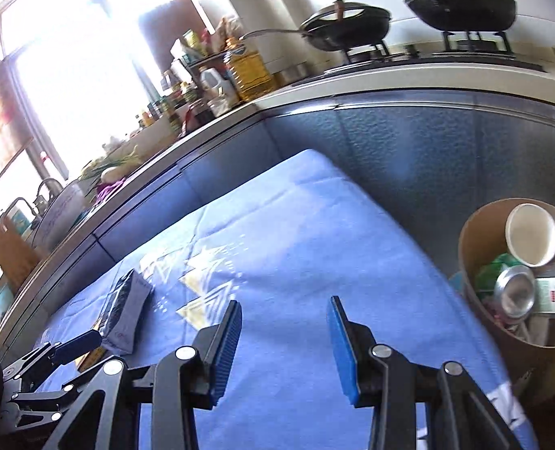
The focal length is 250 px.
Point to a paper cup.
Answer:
(532,240)

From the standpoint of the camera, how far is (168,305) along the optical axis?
29.8 centimetres

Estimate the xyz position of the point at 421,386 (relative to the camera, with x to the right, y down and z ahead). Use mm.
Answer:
(47, 51, 58)

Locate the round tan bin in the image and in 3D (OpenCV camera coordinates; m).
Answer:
[478, 252], at (0.256, 0.029, 0.239)

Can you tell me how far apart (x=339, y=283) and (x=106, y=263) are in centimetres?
83.7

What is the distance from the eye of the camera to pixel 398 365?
6.3cm

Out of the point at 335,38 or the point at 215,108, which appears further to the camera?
the point at 215,108

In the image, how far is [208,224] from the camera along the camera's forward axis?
41.1cm

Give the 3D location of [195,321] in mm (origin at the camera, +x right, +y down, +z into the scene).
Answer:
(-93, 107, 255)

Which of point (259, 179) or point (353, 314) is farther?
point (259, 179)

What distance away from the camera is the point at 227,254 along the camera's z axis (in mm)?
310

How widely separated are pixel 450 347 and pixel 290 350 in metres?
0.125

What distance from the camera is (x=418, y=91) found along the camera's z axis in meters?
0.391

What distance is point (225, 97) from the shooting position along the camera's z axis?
3.320 ft

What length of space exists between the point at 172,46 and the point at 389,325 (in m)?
1.663

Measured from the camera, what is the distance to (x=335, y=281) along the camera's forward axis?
0.681ft

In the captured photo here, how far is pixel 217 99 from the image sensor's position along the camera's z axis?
101.6 cm

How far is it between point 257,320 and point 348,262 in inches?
3.94

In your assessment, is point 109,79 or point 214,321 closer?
point 214,321

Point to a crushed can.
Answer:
[517,290]
